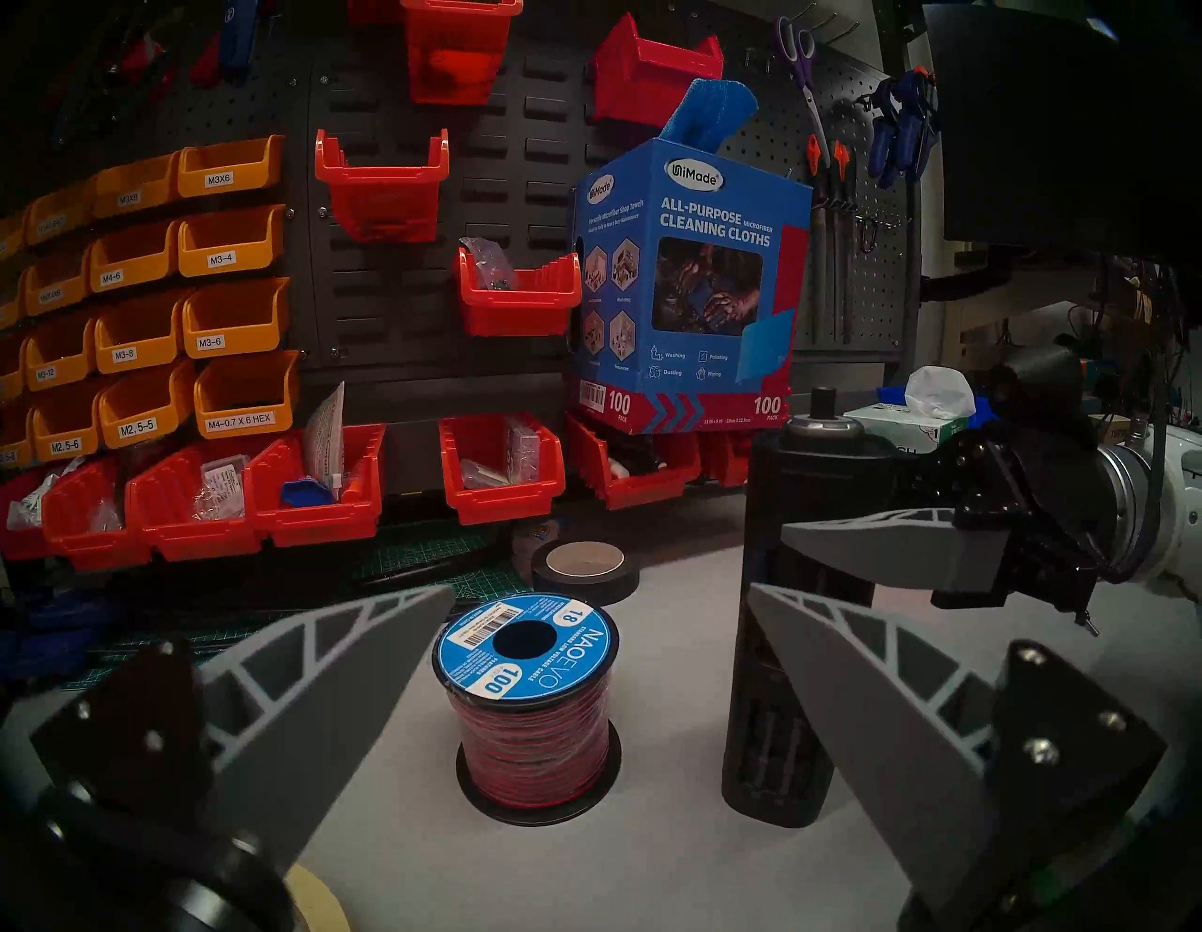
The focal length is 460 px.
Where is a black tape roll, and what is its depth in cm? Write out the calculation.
Pixel: (590, 570)
Edge pixels: (533, 556), (638, 585)
Apparent size = √((638 − 533)² + (585 − 556)²) = 109 px
True size ≈ 11.2 cm
Distance = focal length × true size / apparent size = 460 × 11.2 / 109 = 47.3 cm
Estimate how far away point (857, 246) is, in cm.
68.0
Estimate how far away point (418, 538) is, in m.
0.575
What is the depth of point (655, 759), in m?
0.260
